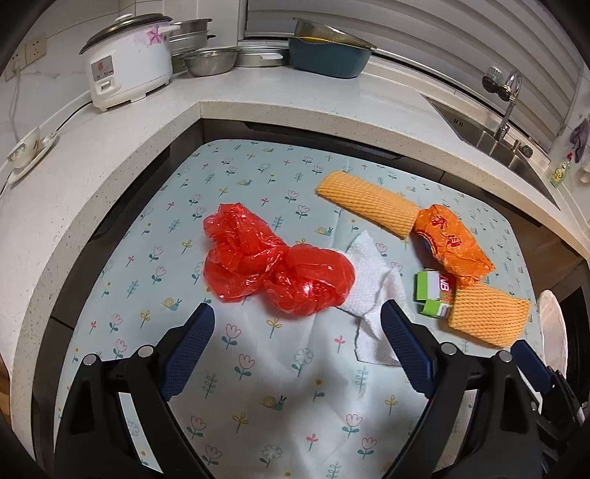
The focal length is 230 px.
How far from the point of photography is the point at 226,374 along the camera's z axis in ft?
0.550

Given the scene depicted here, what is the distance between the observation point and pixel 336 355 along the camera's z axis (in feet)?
0.612

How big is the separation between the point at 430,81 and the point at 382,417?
3.407 ft

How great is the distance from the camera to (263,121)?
0.370 meters

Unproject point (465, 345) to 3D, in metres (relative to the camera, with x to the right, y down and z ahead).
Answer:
(0.198, 0.125, 0.188)

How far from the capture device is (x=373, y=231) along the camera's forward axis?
0.280 m

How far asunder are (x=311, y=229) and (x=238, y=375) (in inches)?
7.16

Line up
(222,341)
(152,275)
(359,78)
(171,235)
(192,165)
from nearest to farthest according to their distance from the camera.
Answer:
(222,341), (152,275), (171,235), (192,165), (359,78)

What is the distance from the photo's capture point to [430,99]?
63.2 cm

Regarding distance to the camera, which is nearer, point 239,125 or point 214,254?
point 214,254

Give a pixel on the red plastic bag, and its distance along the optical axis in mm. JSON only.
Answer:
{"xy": [273, 268], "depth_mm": 186}

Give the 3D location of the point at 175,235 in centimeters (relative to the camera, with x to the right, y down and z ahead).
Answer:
(-14.9, -0.5, 25.4)

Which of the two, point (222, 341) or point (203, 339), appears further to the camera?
point (222, 341)

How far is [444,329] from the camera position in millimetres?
203

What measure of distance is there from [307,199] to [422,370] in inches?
10.42

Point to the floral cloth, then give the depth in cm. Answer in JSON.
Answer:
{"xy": [236, 184], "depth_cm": 31.7}

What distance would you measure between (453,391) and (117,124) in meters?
0.550

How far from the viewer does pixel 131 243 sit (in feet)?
0.788

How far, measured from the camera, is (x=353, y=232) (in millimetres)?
277
